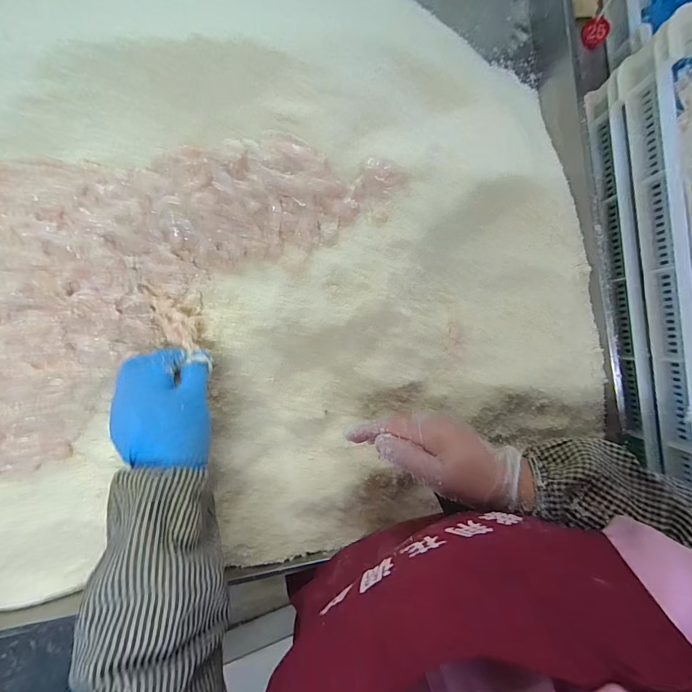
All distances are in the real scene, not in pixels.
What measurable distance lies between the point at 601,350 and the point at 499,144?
300mm

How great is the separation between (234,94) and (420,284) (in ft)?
0.99

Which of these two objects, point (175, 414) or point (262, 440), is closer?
point (175, 414)

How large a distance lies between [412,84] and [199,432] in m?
0.49

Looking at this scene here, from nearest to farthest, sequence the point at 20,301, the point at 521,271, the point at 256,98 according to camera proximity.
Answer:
the point at 20,301 → the point at 256,98 → the point at 521,271

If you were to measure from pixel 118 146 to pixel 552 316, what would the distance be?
554 mm

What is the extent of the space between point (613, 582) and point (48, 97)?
0.65 meters

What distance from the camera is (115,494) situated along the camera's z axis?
29.6 centimetres

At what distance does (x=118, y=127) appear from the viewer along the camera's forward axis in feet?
1.32

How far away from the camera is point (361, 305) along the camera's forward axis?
43.9cm

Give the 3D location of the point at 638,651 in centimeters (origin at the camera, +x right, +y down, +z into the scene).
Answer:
(13.2, 13.8, 16.2)

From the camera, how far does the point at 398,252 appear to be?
17.71 inches

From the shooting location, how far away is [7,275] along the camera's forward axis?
0.38m

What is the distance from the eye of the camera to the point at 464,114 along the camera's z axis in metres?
0.49

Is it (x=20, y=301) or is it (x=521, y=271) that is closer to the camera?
(x=20, y=301)

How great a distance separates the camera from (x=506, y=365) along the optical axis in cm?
46.7

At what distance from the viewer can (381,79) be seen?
1.493 feet

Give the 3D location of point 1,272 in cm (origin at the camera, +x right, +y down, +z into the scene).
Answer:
(-35.5, -7.5, 37.8)

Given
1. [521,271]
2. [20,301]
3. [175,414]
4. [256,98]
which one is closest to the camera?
[175,414]

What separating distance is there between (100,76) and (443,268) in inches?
17.00

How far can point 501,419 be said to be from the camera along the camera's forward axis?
471 mm

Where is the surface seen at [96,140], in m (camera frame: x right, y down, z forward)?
(-0.275, -0.226, 0.408)

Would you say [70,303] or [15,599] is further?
[15,599]
